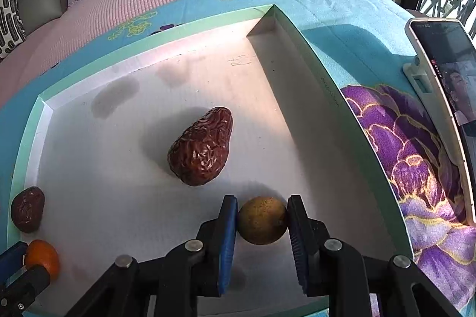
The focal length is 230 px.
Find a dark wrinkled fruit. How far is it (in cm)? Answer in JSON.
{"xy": [196, 156], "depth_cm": 12.2}
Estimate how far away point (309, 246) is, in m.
0.080
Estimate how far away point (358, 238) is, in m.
0.118
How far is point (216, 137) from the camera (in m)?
0.133
